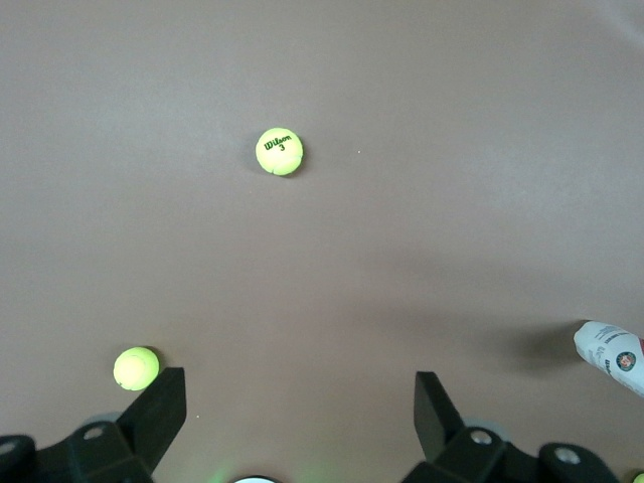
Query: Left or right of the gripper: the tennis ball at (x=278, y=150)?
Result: Left, I think.
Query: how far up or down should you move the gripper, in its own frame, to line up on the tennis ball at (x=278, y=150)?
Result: Go 0.164 metres up.
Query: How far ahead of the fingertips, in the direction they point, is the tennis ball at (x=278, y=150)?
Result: Approx. 0.413 metres.
